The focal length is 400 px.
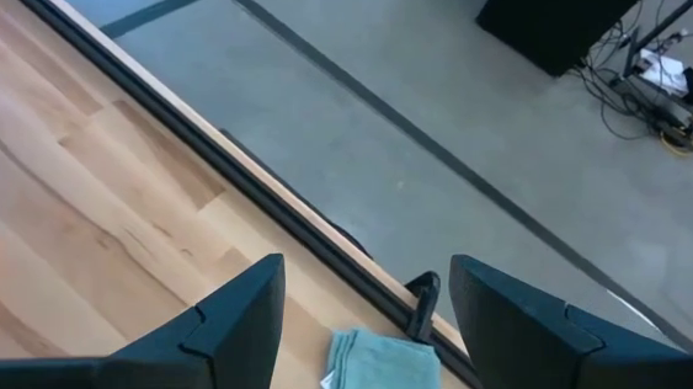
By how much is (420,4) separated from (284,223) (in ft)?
7.598

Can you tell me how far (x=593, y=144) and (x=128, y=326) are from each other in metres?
2.490

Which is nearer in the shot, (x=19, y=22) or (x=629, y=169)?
(x=19, y=22)

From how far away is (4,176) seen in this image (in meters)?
0.393

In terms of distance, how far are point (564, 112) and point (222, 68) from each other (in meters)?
1.880

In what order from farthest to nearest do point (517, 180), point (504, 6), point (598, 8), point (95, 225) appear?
point (504, 6) → point (598, 8) → point (517, 180) → point (95, 225)

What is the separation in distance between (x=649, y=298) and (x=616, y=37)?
1.911 metres

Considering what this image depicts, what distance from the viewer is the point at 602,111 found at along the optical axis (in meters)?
2.445

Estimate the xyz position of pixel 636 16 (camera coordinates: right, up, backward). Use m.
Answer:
(2.114, 1.294, -2.951)

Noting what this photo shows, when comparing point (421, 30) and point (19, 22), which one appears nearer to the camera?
point (19, 22)

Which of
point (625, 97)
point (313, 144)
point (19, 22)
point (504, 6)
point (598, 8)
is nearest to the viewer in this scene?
point (19, 22)

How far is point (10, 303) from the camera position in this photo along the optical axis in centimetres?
34.3

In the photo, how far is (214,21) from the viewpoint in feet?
5.937

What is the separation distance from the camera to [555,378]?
0.066 m

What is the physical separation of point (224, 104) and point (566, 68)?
6.655 ft

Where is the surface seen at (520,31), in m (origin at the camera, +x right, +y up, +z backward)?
(1.026, 0.965, -2.397)

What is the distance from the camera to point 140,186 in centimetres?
43.1

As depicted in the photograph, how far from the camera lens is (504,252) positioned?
167.3 cm

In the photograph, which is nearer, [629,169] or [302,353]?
[302,353]

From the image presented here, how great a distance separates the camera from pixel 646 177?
224.4 centimetres

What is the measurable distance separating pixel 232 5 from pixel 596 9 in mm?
1881

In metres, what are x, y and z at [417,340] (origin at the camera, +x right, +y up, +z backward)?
(0.074, -0.153, -0.417)

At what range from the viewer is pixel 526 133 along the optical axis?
2112 mm
